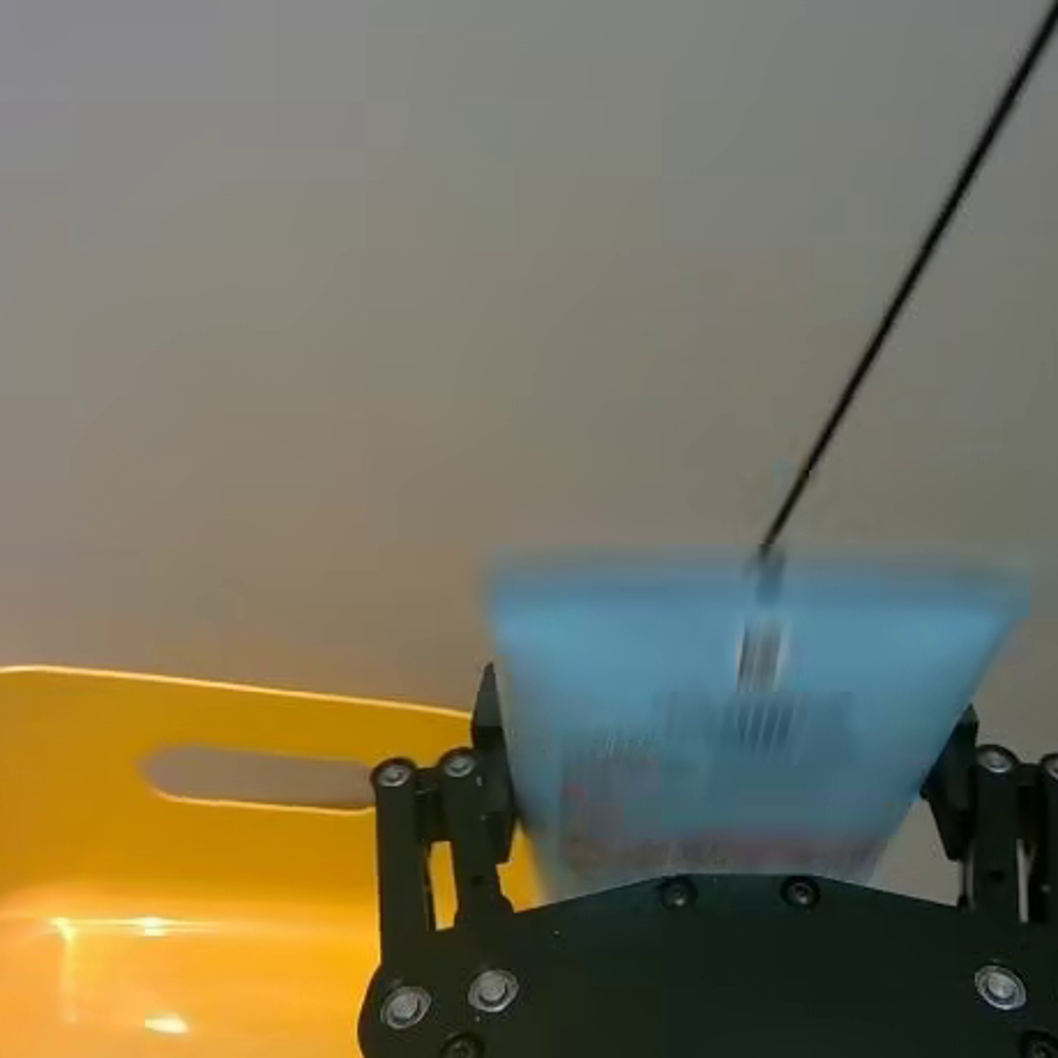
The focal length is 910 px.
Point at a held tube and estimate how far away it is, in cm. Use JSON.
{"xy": [798, 644], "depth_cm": 12.3}
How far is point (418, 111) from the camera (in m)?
0.204
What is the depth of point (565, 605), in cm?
12.4
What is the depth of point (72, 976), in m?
0.311
